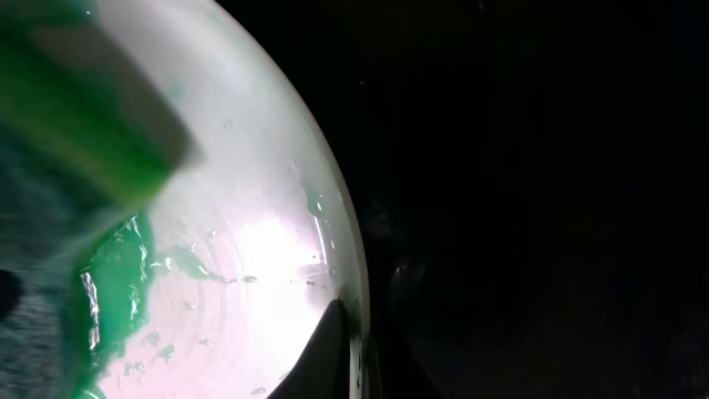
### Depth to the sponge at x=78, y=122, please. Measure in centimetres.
About 9.8 centimetres.

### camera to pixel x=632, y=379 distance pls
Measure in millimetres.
About 93 millimetres.

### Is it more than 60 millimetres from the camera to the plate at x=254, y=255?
Yes.

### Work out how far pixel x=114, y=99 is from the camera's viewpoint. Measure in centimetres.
About 9.5 centimetres.

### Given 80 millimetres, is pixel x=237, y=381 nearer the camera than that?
No.

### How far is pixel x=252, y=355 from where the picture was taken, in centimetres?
About 10.7 centimetres.

